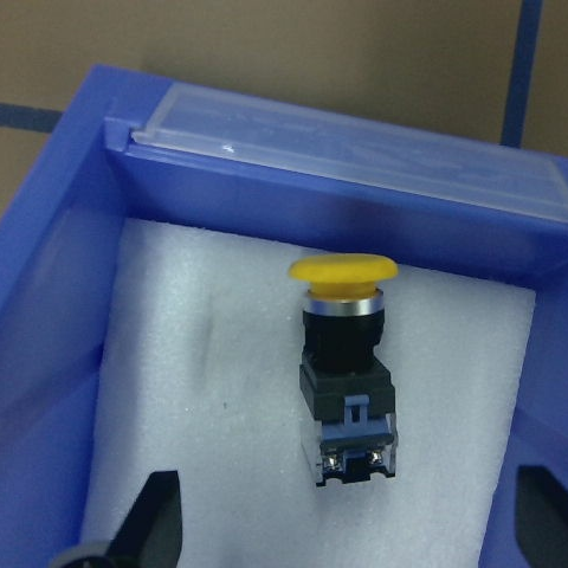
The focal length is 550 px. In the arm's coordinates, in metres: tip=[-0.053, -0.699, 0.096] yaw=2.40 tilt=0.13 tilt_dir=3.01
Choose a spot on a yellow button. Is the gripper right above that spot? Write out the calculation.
Yellow button: pixel (339, 277)
Where the gripper would land: (329, 448)
Gap right in the image ~ 0.004 m
Gap up in the image ~ 0.059 m
Image right, in the arm's axes = (cos(yaw), sin(yaw)) = (cos(2.40), sin(2.40)) = (-0.737, 0.675)
Image up, in the arm's axes = (-sin(yaw), cos(yaw)) = (-0.675, -0.737)
Move = gap right * image right + gap up * image up = 0.004 * (-0.737, 0.675) + 0.059 * (-0.675, -0.737) = (-0.043, -0.041) m
Goal = tip + move = (-0.053, -0.699) + (-0.043, -0.041) = (-0.096, -0.740) m
Length of the move = sqrt((-0.043)**2 + (-0.041)**2) = 0.059 m
Lined up (within 0.02 m)? 0.059 >= 0.02, so no
